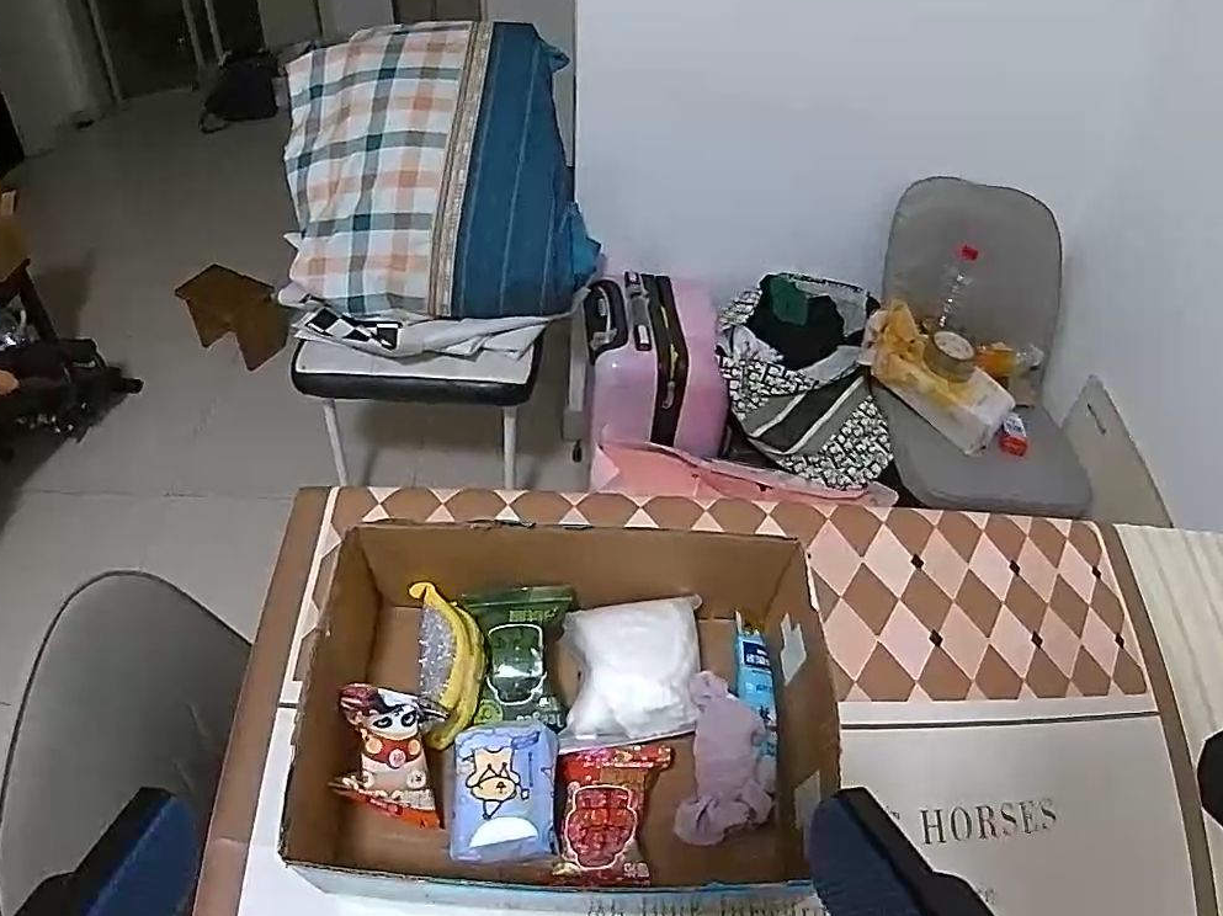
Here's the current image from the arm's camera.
Query: Before I do anything, I need to know how wide the blue tissue pack is. Report lengths in meters.
Result: 0.070
Query: In terms of depth, which comes first from the camera: the open cardboard box or the crumpled lilac cloth?
Result: crumpled lilac cloth
Query: The white pouch and the cluttered grey chair: which is further from the camera?
Result: cluttered grey chair
Query: I need the actual distance from the checkered table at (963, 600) to the green packet at (516, 649), not the on-screen one. Report lengths in meters.
Result: 0.428
Query: please estimate depth for the pink suitcase
Report lengths in meters.
Result: 1.156
